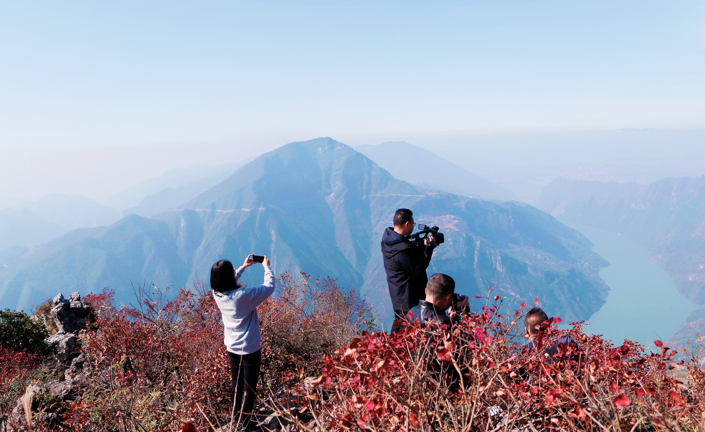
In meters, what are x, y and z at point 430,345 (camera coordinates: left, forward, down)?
(-0.53, 2.33, 0.88)

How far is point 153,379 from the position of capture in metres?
4.55

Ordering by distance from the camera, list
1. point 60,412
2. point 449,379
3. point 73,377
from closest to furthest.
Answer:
point 449,379, point 60,412, point 73,377

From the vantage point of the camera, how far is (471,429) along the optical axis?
79.7 inches

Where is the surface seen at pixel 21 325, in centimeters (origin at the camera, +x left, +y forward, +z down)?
(1071, 1106, 354)

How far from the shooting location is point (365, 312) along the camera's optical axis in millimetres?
12211

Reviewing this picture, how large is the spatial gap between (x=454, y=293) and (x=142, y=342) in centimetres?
431

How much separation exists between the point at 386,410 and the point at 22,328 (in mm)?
14206

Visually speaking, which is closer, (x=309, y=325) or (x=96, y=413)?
(x=96, y=413)

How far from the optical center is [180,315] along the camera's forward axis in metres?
6.14

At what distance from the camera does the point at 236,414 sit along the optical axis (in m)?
3.66

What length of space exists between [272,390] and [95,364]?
8.19 feet

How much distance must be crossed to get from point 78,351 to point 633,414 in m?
9.56

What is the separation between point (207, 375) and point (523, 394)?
340cm

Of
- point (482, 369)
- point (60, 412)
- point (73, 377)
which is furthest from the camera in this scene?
point (73, 377)

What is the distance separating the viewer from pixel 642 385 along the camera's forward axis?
1946mm

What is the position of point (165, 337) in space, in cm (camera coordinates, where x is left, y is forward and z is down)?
(268, 489, 174)

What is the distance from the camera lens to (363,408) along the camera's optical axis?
1.88 meters

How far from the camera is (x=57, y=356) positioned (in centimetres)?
955

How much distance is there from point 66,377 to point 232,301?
6058mm

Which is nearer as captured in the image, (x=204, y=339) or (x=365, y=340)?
(x=365, y=340)

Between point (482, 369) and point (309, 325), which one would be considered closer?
point (482, 369)

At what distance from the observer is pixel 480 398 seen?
2168 millimetres
